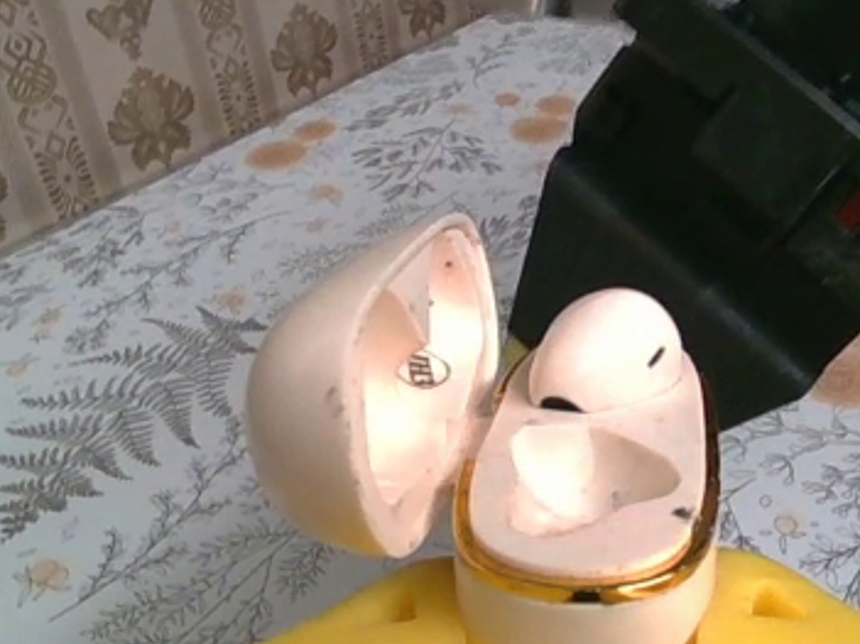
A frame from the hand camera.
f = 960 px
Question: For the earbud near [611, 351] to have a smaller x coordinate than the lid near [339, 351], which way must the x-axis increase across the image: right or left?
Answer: left

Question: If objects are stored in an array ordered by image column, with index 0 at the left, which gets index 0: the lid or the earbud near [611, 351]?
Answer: the lid

